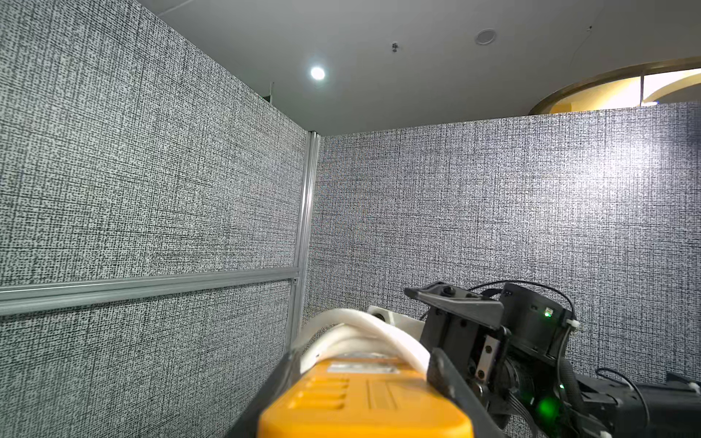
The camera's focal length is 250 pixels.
[INFO] the surface at (544, 221) depth from viewpoint: 0.62 m
[INFO] the surface at (520, 60) depth (from camera): 1.97 m
[INFO] the surface at (409, 82) distance from lens: 2.30 m
[INFO] the surface at (437, 95) distance from lens: 2.45 m
